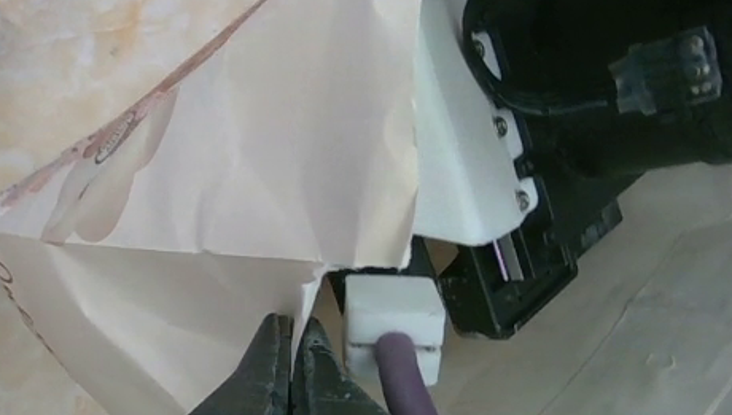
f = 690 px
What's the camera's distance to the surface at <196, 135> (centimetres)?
14.7 cm
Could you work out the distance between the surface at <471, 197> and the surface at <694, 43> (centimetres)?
6.3 cm
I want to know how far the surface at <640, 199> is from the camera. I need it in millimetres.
228 mm
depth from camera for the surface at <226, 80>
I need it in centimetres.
14.3 cm
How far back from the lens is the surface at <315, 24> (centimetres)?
12.9 cm
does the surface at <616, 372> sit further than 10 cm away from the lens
yes
